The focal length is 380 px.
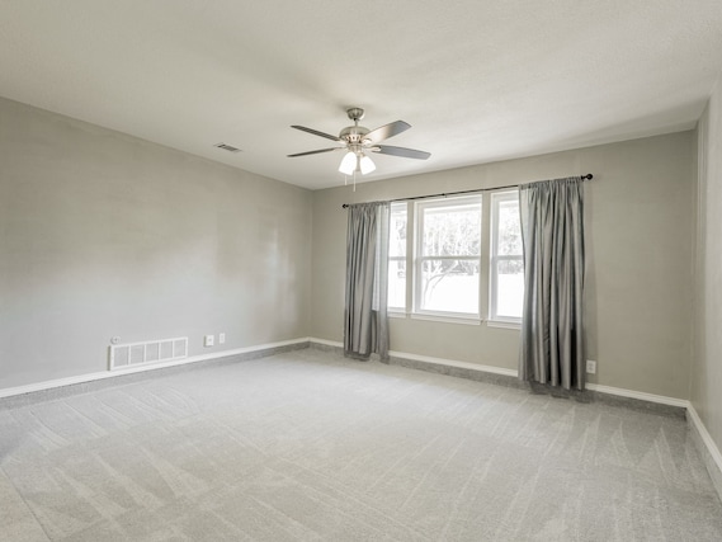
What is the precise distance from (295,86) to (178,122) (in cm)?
145

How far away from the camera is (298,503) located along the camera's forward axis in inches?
80.5

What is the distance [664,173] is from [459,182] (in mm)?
1987

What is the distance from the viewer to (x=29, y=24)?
7.09 feet

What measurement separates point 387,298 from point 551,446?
282cm

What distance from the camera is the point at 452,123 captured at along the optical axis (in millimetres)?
3504

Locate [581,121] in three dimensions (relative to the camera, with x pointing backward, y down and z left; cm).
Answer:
(-344, -131, -193)

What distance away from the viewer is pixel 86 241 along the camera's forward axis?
364 cm

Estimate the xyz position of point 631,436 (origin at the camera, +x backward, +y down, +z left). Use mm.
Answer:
(-3126, 1309, -2137)

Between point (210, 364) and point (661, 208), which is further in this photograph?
point (210, 364)

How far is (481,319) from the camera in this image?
15.3 ft

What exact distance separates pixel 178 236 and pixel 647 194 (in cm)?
494

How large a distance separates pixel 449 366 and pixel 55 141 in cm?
482

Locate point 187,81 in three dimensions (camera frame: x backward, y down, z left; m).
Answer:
(-2.79, -1.41, 1.30)

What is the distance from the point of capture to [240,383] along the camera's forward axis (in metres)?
4.13

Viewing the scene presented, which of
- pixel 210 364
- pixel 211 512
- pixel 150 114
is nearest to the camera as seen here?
pixel 211 512

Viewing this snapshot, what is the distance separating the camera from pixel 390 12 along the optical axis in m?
2.03

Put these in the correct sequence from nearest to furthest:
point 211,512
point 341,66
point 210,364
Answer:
point 211,512 → point 341,66 → point 210,364

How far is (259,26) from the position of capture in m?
2.15

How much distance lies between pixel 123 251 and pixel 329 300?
2.98m

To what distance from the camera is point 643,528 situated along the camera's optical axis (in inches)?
77.7

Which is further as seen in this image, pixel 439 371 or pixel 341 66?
pixel 439 371

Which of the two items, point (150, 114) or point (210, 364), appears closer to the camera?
point (150, 114)
